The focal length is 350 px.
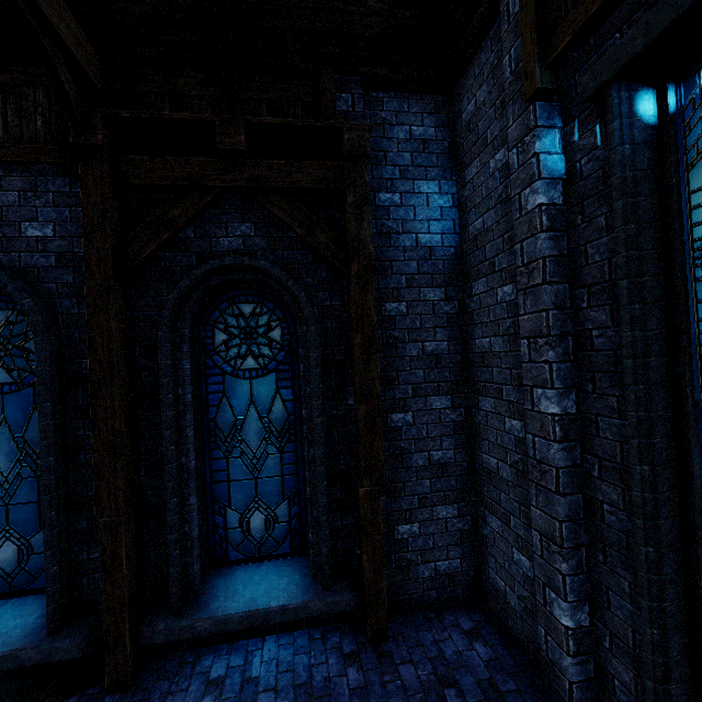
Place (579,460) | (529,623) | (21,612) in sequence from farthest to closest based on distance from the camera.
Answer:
(21,612)
(529,623)
(579,460)

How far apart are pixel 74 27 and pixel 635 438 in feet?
20.7

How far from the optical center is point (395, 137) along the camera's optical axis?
4.83 m

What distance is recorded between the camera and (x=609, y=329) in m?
2.91

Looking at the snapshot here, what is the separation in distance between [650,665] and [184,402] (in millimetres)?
4855

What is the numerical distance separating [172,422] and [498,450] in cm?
389

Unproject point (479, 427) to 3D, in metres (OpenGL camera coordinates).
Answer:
(1.71, -1.01, -4.66)

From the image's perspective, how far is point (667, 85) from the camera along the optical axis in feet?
8.42

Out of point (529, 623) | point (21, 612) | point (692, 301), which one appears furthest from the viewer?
point (21, 612)

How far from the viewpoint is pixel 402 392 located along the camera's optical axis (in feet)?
15.6

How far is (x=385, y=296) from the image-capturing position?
476 centimetres

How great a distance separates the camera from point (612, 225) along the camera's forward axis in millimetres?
2834

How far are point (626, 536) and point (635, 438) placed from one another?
91cm

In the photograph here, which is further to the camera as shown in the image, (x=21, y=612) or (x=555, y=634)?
(x=21, y=612)

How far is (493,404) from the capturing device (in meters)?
4.32

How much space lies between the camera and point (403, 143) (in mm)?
4844

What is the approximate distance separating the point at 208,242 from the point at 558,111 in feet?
13.1

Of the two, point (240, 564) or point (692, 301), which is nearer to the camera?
point (692, 301)

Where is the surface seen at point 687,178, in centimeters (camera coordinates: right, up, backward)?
(240, 123, -250)

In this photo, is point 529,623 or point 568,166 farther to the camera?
point 529,623

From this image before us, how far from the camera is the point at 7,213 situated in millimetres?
4062

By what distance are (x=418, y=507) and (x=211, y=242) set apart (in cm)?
440

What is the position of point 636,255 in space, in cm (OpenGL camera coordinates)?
(212, 71, -261)
